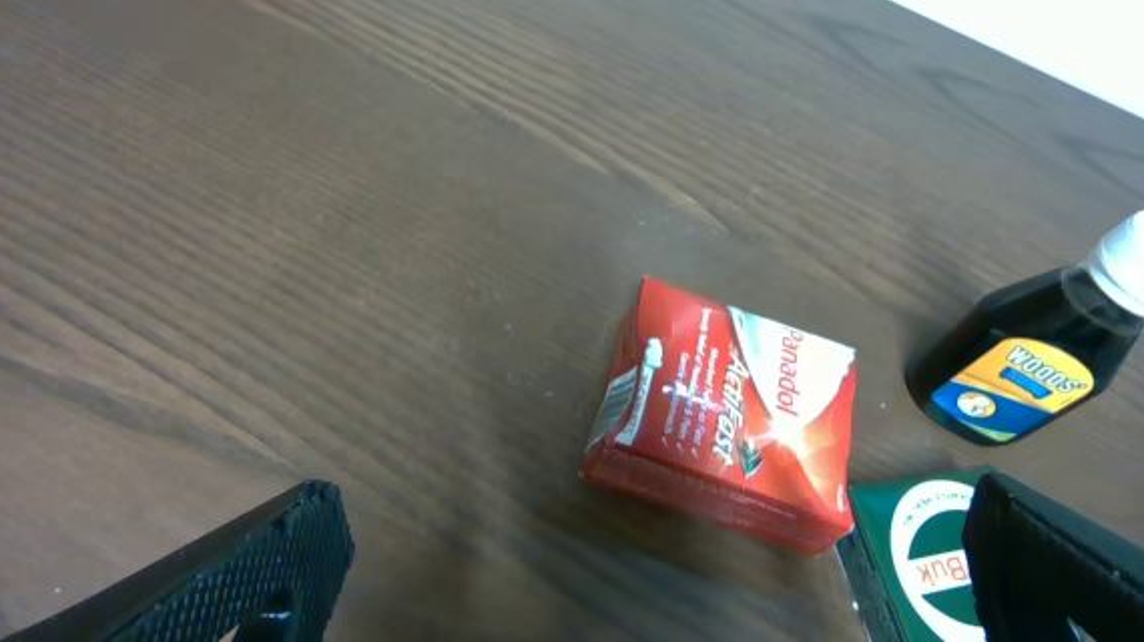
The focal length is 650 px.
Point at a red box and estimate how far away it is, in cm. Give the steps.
Pixel: (719, 438)
Edges: (610, 376), (848, 455)
Apparent size = √((848 − 610)² + (455 − 376)²) = 251 px
Real size ≈ 8.4 cm
Depth = focal length × real size ÷ apparent size = 650 × 8.4 ÷ 251 = 21.8 cm
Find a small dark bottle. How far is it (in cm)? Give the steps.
Pixel: (1030, 354)
Edges: (1033, 279), (1105, 386)
Apparent size = √((1105 − 1033)² + (386 − 279)²) = 129 px
Real size ≈ 4.6 cm
Depth = focal length × real size ÷ apparent size = 650 × 4.6 ÷ 129 = 23.2 cm
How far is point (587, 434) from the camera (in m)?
0.230
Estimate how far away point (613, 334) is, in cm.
25.9
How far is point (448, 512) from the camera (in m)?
0.202
